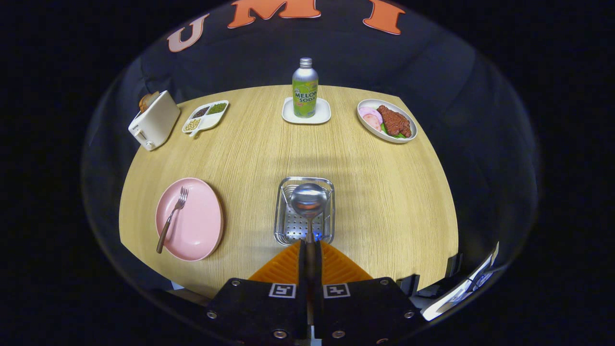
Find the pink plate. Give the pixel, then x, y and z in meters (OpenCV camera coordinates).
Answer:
(197,230), at (-0.239, 0.124, 0.250)

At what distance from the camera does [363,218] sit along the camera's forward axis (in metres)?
0.281

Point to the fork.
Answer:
[165, 232]

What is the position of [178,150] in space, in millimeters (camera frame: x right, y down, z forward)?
(-412, -104, 351)

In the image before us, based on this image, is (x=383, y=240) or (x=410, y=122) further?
(x=410, y=122)

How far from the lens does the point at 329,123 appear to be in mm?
404

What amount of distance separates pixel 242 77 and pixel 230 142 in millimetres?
473

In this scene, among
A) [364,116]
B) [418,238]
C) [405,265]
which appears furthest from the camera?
[364,116]

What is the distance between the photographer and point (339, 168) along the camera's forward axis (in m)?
0.334

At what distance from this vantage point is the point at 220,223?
0.811 ft

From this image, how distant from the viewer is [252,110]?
436 millimetres

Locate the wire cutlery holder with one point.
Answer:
(283, 212)

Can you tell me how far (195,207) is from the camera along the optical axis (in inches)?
10.72

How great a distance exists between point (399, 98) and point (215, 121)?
0.723 m

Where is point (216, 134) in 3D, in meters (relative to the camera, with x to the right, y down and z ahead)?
(-0.277, -0.149, 0.382)

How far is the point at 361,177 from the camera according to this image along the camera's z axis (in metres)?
0.323

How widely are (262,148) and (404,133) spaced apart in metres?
0.388

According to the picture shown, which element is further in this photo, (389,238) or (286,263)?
(389,238)

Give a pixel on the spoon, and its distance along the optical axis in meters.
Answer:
(308,201), 0.153 meters

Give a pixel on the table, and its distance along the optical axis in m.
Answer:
(365, 192), 0.307 m

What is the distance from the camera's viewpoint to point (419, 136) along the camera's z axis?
398 mm

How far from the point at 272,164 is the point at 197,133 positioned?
313 millimetres
